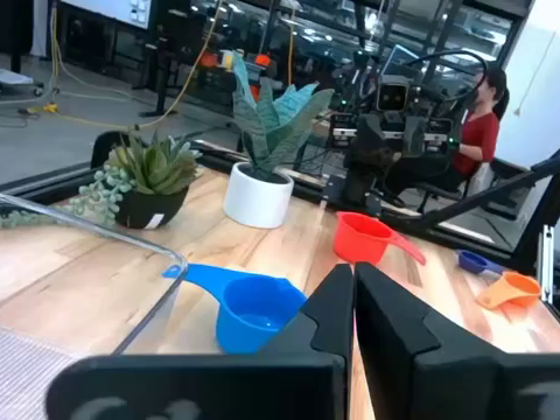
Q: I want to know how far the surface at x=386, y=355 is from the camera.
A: I'd say 7.1 centimetres.
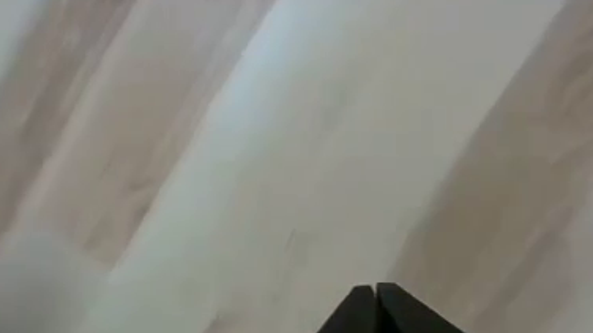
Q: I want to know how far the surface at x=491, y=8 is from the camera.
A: I'd say 18.7 centimetres.
